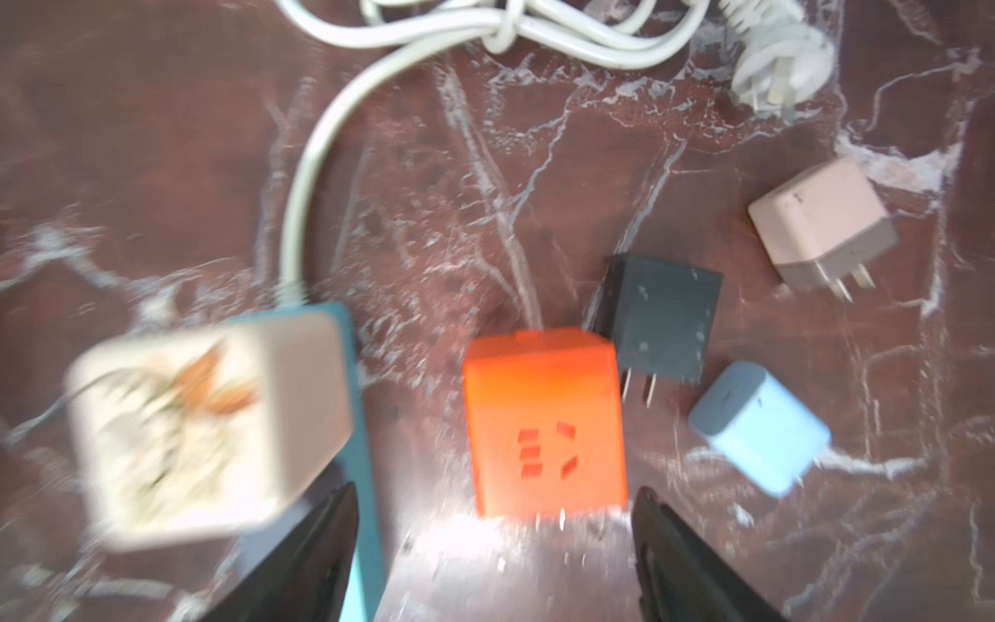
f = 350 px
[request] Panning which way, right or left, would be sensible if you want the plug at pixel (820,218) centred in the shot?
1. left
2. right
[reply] 2. right
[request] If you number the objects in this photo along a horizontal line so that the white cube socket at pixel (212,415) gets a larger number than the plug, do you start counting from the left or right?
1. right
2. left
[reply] 1. right
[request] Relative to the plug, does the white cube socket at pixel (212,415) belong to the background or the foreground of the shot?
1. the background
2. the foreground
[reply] 2. the foreground
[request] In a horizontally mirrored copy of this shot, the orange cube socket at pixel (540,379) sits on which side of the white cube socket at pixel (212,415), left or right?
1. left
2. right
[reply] 1. left
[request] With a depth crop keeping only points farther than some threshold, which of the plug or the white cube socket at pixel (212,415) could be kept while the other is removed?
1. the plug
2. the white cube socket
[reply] 1. the plug
